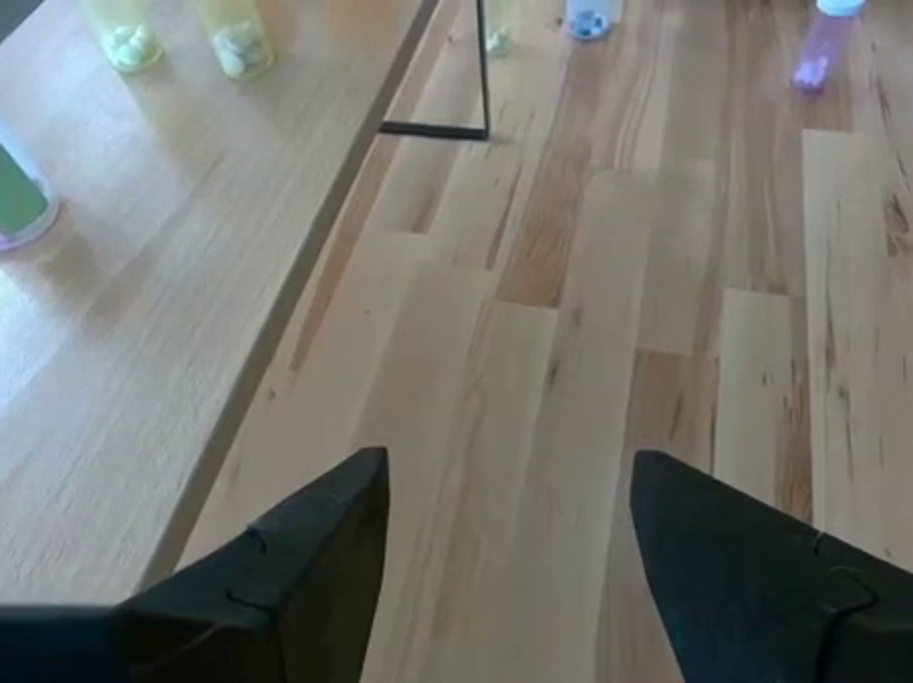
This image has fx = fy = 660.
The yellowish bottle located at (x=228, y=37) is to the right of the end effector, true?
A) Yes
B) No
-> B
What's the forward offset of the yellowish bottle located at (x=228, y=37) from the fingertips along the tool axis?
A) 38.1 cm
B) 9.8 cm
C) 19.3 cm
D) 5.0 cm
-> C
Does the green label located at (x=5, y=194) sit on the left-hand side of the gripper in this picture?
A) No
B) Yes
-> B
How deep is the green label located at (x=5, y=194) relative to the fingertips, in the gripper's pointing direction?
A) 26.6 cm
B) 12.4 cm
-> B
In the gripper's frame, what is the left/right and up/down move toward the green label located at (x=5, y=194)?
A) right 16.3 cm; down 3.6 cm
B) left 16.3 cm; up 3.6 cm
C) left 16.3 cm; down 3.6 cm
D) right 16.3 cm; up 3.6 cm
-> B
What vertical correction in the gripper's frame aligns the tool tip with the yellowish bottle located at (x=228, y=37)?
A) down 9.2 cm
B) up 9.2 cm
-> B
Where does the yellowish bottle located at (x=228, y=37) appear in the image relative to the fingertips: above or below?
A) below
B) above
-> B
